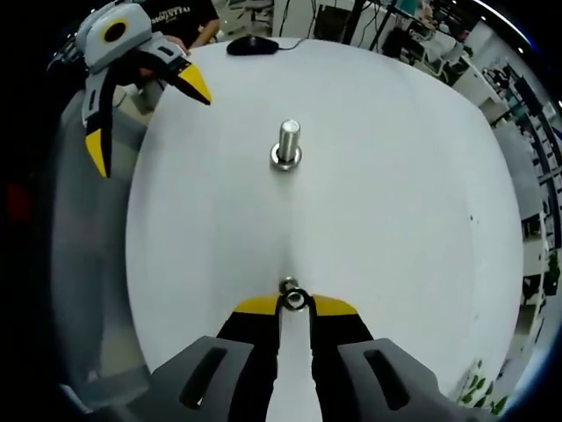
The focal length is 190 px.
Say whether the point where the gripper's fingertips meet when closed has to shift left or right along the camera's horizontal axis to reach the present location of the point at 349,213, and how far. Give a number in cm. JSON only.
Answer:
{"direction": "right", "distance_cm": 7.0}

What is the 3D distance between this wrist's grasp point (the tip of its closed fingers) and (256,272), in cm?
7.6

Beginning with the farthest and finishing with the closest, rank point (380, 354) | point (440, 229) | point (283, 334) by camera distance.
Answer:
point (440, 229)
point (283, 334)
point (380, 354)

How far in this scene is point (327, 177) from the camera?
0.222 meters

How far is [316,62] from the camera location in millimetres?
280

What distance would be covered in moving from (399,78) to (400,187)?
0.328m

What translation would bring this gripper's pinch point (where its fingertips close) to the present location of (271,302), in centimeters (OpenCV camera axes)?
(-1.2, -1.5, -3.4)

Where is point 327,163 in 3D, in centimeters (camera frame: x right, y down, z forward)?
(5.1, -6.6, 22.6)

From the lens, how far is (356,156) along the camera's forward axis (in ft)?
0.762

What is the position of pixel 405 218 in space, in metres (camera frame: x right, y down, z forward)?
(0.162, 0.004, 0.219)

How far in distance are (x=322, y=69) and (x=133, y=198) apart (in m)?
0.393

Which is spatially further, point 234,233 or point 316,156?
point 316,156

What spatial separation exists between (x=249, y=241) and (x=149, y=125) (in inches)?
10.46

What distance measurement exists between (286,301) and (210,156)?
0.633 ft

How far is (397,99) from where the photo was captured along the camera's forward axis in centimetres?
27.6

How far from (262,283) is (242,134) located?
0.188 metres

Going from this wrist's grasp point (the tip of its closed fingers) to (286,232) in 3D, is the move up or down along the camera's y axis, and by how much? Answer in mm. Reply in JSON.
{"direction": "up", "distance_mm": 43}

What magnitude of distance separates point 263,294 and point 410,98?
470mm

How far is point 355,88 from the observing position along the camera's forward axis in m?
0.269

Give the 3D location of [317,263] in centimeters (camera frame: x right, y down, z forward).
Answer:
(3.3, 5.3, 19.8)

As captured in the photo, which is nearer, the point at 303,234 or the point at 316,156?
the point at 303,234

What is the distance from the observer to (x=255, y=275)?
19.1 cm

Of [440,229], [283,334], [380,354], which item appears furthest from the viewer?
[440,229]

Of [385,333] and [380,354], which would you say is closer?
[380,354]

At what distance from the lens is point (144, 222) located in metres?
0.192

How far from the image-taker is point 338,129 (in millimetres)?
240

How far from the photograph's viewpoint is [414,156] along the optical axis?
9.64 inches
